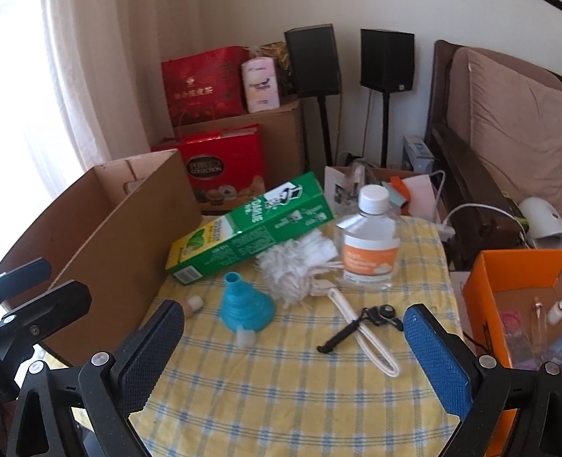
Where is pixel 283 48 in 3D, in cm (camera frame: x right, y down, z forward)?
(0.2, -61.0, 76.4)

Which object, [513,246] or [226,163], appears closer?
[513,246]

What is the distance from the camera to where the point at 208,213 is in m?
0.825

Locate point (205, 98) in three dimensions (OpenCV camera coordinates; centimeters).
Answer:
(-21.6, -36.6, 67.3)

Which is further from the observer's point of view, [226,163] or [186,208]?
[226,163]

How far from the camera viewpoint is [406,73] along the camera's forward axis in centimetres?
72.4

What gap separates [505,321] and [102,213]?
2.624 ft

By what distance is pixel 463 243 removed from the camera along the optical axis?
50.6 centimetres

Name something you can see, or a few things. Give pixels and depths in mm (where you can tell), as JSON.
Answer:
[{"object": "small cork stopper", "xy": [194, 304], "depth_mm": 321}, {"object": "white duster", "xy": [295, 267], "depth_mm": 305}, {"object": "green toothpaste carton", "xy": [249, 229], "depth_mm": 316}, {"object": "yellow checked cloth", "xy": [300, 385], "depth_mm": 240}, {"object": "orange label", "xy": [369, 241], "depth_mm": 262}, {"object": "brown sofa", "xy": [561, 145]}]

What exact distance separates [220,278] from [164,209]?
13.1cm

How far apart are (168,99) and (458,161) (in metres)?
0.848

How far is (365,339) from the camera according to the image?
268 millimetres

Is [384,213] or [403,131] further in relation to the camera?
[403,131]

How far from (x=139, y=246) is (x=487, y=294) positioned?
47.5 cm

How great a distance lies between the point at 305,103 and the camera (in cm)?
94.6

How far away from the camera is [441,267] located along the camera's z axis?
0.323 m

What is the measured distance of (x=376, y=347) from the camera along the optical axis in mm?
258

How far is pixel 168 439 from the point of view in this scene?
194 mm
